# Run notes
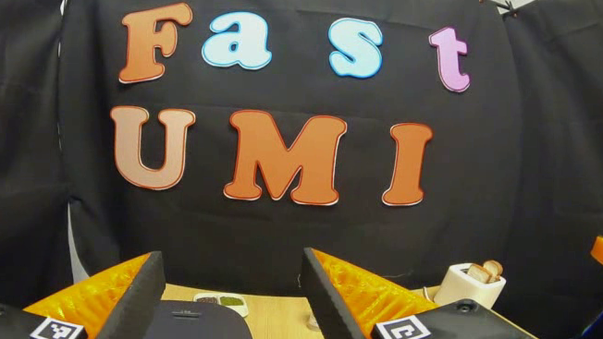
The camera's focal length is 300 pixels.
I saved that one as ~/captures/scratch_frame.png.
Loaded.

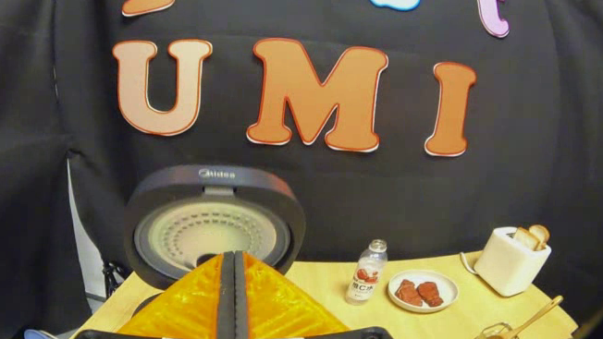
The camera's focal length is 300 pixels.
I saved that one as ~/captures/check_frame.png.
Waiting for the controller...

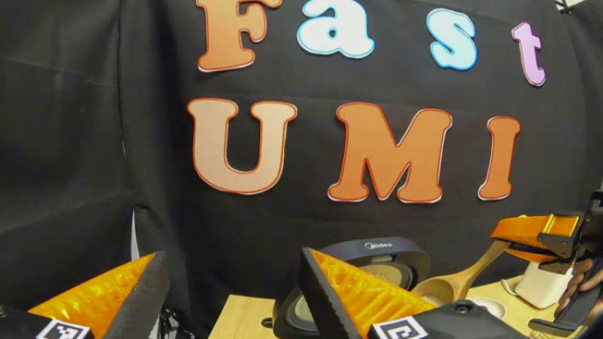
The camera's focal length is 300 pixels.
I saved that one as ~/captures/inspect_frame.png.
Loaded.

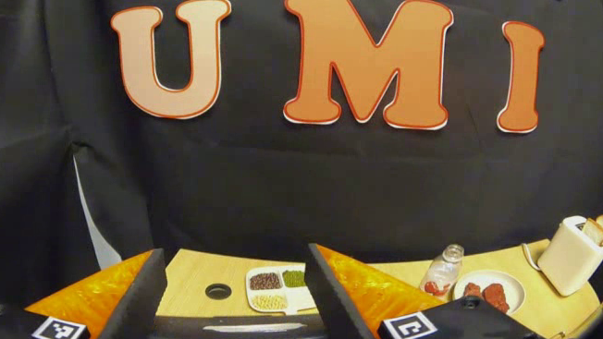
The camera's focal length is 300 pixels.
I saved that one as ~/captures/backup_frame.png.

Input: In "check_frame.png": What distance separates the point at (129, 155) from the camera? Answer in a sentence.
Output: The camera is 31.3 inches from the point at (129, 155).
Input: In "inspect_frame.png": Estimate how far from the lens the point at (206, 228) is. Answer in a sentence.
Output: The point at (206, 228) sits about 36.0 inches away.
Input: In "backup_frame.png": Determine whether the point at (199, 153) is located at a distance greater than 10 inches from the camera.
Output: Yes
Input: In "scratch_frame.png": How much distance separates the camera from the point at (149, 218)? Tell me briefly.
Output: About 35.0 inches from the camera.
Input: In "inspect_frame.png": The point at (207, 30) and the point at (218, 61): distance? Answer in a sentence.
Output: My estimate is 5.0 inches.
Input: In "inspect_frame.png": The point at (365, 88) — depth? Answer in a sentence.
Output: The camera is 31.8 inches from the point at (365, 88).
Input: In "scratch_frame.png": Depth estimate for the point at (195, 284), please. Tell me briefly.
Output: Depth: 36.9 inches.
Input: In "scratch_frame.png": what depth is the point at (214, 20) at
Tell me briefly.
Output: Somewhere near 33.1 inches.
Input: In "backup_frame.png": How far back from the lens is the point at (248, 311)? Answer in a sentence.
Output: It's 20.5 inches away.
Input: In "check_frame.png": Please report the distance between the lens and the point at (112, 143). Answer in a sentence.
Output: Its depth is about 32.0 inches.
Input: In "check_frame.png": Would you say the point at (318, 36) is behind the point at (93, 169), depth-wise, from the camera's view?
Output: No
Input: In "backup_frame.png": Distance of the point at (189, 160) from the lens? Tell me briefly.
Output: About 26.1 inches from the camera.
